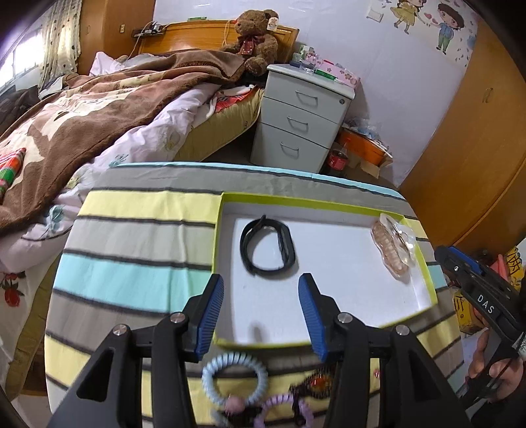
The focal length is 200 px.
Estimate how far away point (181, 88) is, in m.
0.518
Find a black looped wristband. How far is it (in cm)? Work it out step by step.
Pixel: (285, 244)
Endpoints: (240, 252), (291, 238)
Span in the image = sqrt((291 - 240)**2 + (252 - 238)**2) = 53 px
Actual span ~ 5.3 cm
Distance from the camera = focal length * actual span / span in the image = 200 * 5.3 / 53 = 20.0 cm
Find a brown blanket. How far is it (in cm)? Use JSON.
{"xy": [115, 98], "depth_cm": 55.3}
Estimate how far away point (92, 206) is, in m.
0.198
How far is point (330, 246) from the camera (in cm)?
23.4
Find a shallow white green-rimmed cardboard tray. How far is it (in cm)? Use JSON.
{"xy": [260, 314], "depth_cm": 17.1}
